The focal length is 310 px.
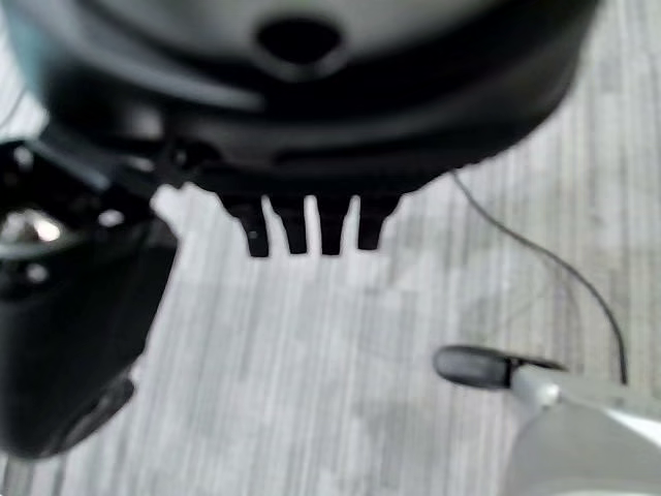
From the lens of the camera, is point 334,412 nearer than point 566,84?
No

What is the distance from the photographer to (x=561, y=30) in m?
0.047

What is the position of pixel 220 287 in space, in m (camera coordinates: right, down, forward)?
(-0.271, 0.073, 0.774)

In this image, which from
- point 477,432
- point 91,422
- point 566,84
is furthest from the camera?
point 477,432

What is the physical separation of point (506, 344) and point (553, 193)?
12.77 inches

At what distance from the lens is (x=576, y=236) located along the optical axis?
614 millimetres

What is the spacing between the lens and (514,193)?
0.652 m

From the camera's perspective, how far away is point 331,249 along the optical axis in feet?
0.517

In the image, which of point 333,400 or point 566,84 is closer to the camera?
point 566,84

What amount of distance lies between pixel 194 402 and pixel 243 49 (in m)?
0.844

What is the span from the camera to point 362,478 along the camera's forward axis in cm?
62.2

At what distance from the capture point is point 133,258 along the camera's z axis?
6.7 centimetres

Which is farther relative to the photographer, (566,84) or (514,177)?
(514,177)

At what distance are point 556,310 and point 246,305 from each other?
2.160 feet

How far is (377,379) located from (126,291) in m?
0.647

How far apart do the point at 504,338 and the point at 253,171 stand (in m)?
0.674

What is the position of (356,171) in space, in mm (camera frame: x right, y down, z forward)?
(6, -19, 66)

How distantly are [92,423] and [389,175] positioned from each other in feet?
0.347

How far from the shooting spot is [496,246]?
2.101 feet

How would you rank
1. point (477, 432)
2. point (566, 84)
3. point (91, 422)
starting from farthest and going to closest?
point (477, 432), point (91, 422), point (566, 84)

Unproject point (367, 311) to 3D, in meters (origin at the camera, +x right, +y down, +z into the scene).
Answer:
(0.084, 0.116, 0.678)

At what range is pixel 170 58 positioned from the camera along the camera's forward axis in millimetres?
46

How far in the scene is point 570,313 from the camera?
592 mm
